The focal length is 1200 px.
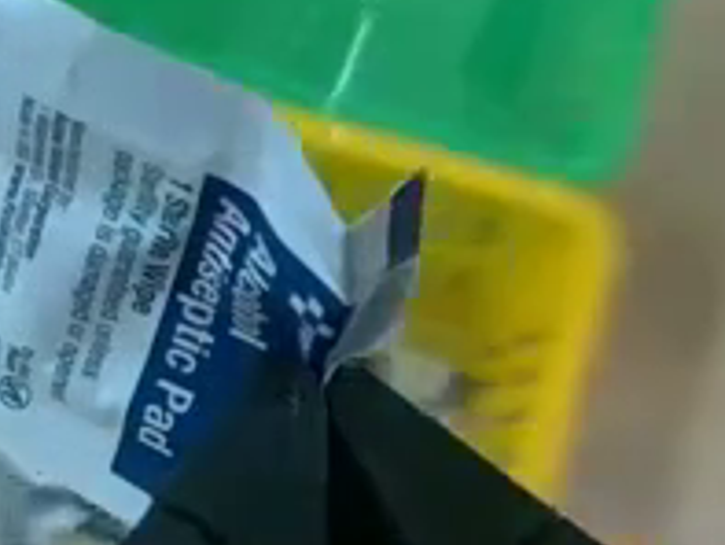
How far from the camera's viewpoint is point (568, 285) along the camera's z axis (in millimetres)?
196

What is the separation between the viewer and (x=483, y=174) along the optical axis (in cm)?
19.7

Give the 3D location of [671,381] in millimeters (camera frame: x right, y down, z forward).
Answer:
(61, 21, 249)

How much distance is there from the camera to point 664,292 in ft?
0.83

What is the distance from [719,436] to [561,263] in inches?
2.70

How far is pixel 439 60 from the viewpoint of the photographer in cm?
26.3

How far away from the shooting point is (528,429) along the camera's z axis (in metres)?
0.19

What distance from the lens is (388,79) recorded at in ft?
0.86

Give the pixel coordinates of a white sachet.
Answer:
(104, 252)

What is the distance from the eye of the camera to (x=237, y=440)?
8.7 cm

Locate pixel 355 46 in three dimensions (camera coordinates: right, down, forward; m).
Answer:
(-0.002, -0.050, 0.263)

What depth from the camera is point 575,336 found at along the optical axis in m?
0.19
